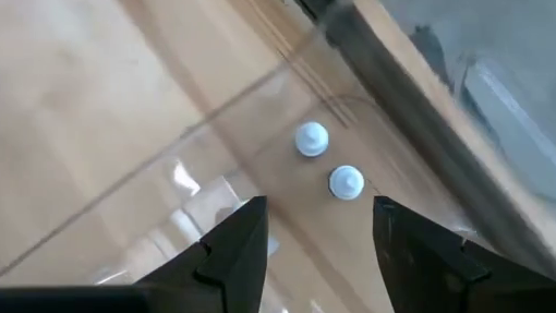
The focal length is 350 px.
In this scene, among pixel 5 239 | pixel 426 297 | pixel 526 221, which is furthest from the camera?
pixel 5 239

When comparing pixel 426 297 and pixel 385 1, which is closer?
pixel 426 297

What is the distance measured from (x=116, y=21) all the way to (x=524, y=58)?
0.271 metres

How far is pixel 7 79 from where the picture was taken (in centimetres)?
23.2

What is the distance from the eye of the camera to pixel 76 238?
22.2cm

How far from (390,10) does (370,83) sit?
5.2 cm

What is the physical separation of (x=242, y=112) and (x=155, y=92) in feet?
0.191

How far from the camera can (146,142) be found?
227 mm

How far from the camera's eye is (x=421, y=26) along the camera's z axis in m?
0.226

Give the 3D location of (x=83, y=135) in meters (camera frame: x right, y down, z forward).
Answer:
(-0.124, -0.013, 0.228)

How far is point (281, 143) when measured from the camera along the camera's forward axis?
0.734 ft

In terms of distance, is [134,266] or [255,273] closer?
[255,273]

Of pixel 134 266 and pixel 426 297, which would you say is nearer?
pixel 426 297

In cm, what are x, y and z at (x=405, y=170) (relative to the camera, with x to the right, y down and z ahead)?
(8.0, 0.9, 21.9)

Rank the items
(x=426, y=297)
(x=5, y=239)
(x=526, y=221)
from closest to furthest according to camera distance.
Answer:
(x=426, y=297) < (x=526, y=221) < (x=5, y=239)

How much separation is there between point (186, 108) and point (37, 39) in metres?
0.110

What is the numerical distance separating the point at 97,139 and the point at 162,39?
0.251 feet

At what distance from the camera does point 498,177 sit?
20.2 centimetres

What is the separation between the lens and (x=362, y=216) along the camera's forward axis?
21.8 cm

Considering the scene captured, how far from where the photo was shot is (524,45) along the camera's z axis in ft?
0.738

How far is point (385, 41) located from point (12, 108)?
23.9 cm

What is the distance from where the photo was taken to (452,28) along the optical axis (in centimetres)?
22.7

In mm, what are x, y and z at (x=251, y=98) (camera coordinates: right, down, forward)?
(-17, -37, 227)
